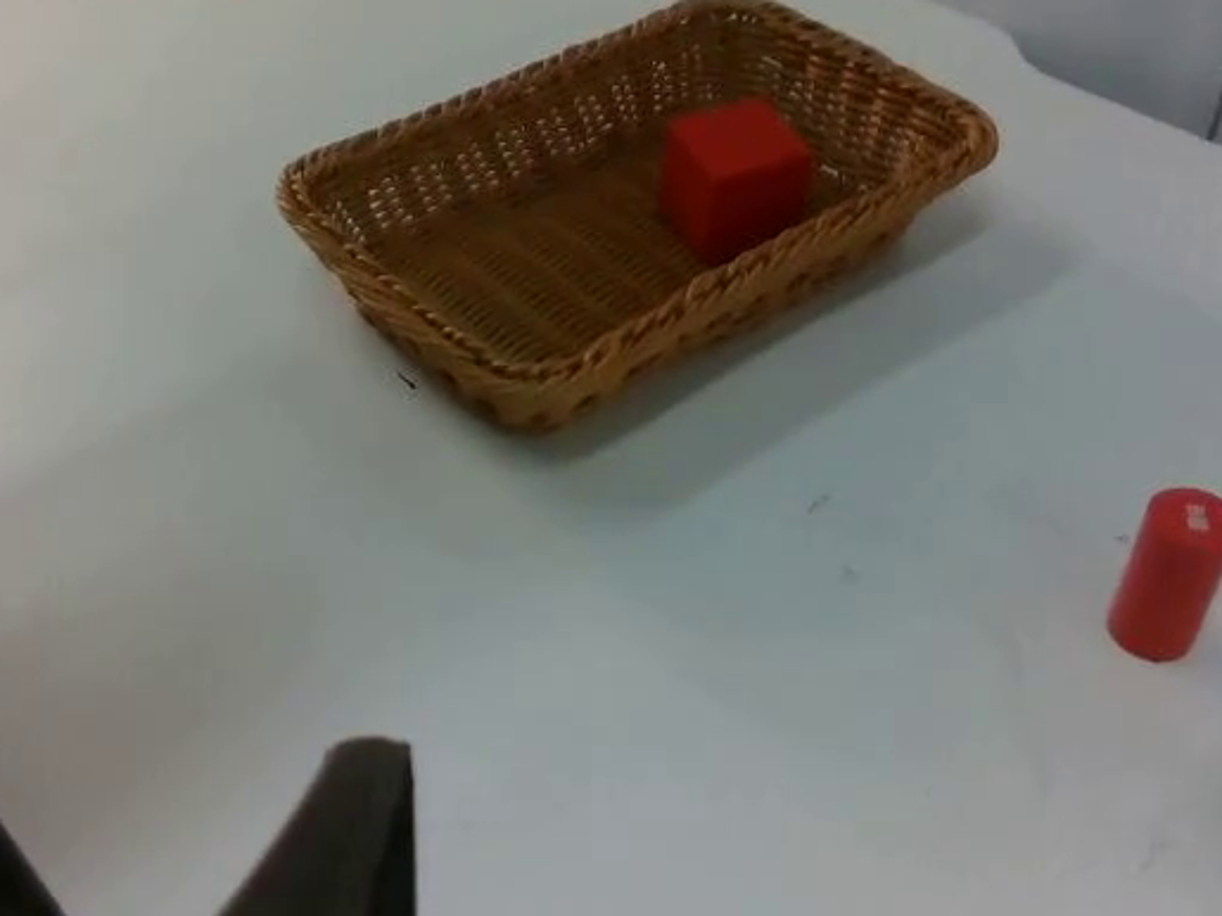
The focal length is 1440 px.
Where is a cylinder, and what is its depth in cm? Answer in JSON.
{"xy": [1170, 573], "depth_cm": 48.7}
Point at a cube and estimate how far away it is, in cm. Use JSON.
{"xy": [734, 181], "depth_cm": 63.3}
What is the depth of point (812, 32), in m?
0.719
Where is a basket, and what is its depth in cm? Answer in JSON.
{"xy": [525, 397], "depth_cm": 56.0}
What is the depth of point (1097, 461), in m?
0.587
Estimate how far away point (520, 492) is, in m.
0.587
